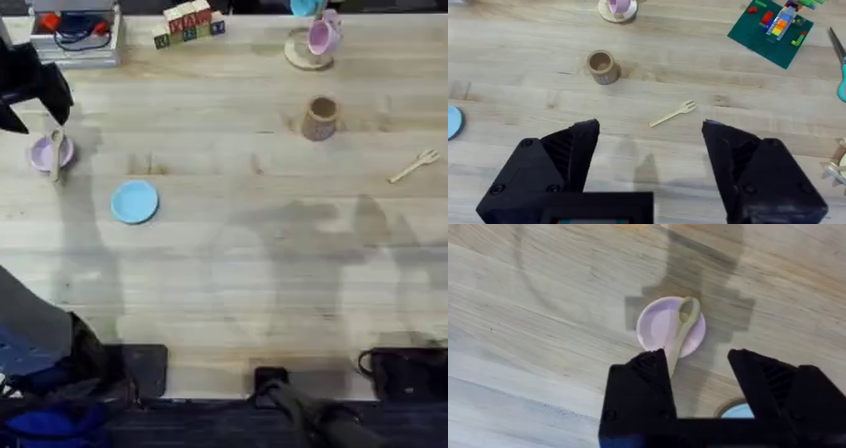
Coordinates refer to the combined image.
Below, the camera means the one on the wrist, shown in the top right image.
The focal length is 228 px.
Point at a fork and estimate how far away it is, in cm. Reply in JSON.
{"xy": [673, 115], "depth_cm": 49.5}
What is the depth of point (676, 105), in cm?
50.7
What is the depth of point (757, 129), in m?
0.489
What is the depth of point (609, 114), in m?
0.502
